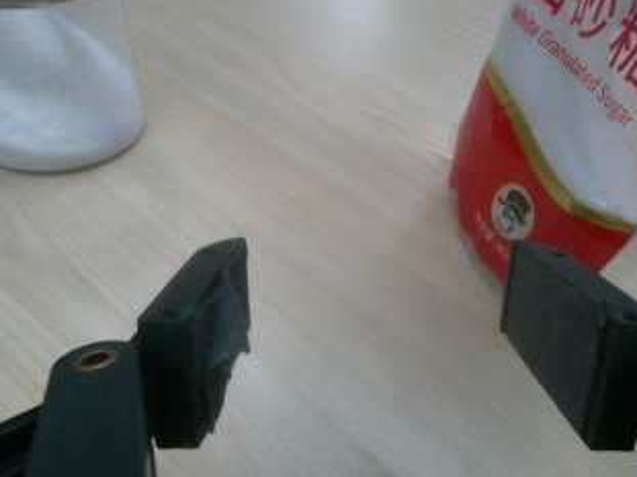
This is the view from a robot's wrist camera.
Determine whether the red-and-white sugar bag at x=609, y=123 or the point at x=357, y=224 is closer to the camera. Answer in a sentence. From the camera's viewpoint, the closer of the red-and-white sugar bag at x=609, y=123 and the point at x=357, y=224 is the red-and-white sugar bag at x=609, y=123.
